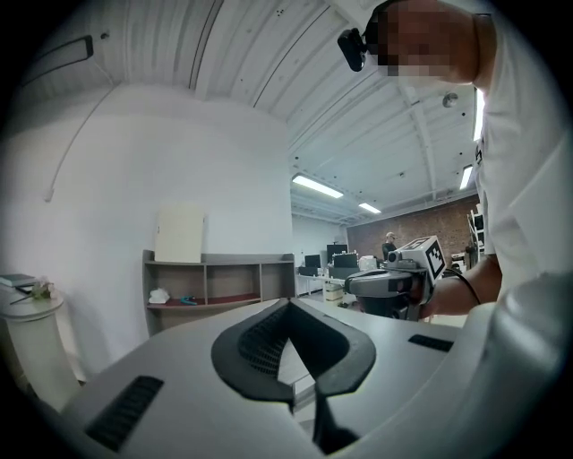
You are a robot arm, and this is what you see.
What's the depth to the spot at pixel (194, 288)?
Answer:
659 mm
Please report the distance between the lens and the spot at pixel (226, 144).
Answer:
945 mm
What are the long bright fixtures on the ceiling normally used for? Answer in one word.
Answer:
Lighting
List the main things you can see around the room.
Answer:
Gripper jaws, people, a shelf unit, a round table, monitors, ceiling lights, a brick wall
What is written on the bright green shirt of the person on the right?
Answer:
The shirt is white, not green.
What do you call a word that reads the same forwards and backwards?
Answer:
A palindrome
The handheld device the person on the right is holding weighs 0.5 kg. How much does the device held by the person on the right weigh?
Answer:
It weighs 0.5 kg.
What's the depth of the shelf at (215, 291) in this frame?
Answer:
727 mm
